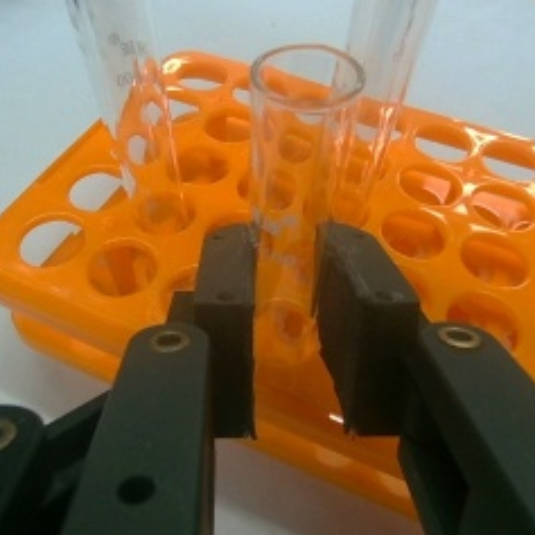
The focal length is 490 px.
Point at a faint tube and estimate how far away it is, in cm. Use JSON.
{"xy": [125, 57], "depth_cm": 10.9}
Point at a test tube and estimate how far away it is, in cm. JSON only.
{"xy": [398, 32], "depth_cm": 11.7}
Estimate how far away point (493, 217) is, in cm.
14.6
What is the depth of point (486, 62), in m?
0.288
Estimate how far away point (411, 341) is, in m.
0.077
